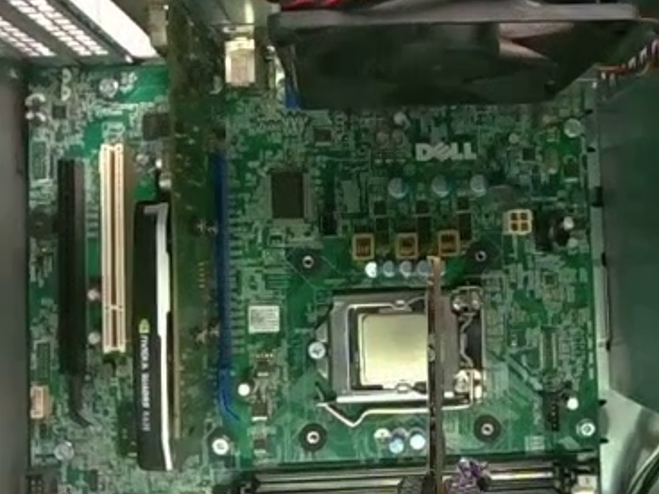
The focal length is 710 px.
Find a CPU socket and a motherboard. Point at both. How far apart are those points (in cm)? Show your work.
CPU socket: at (375, 333), depth ≈ 30.3 cm
Motherboard: at (237, 246), depth ≈ 30.8 cm
Gap in the image plane ≈ 7.1 cm
Depth gap = 30.8 - 30.3 = 0.5 cm
Distance = √(gap in the image plane² + depth gap²) = √(7.1² + 0.5²) = 7.1 cm
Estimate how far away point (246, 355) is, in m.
0.305
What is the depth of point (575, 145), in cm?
31.7
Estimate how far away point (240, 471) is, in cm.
30.2
